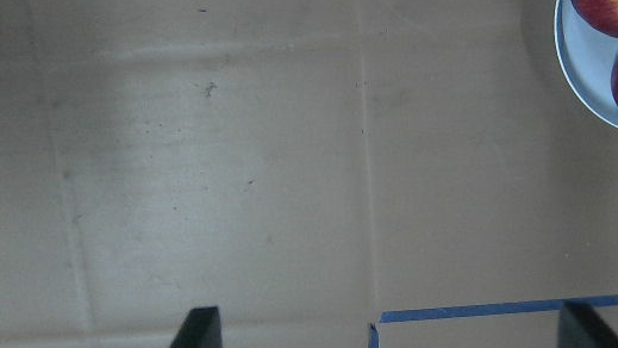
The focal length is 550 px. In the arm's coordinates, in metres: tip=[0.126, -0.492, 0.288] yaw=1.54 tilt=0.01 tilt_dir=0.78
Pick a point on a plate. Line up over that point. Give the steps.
Plate: at (575, 60)
Where the gripper would land: (359, 150)
Gap right in the picture ≈ 0.167 m
Gap up in the picture ≈ 0.069 m
Picture right, in the arm's axes = (cos(yaw), sin(yaw)) = (cos(1.54), sin(1.54)) = (0.031, 1.000)
Picture up, in the arm's axes = (-sin(yaw), cos(yaw)) = (-1.000, 0.031)
Move = gap right × picture right + gap up × picture up = 0.167 × (0.031, 1.000) + 0.069 × (-1.000, 0.031) = (-0.064, 0.169) m
New position = tip + move = (0.126, -0.492) + (-0.064, 0.169) = (0.062, -0.323) m
Length of the move = √((-0.064)² + 0.169²) = 0.181 m
Lined up before the move (within 0.02 m)? 0.181 ≥ 0.02, so no
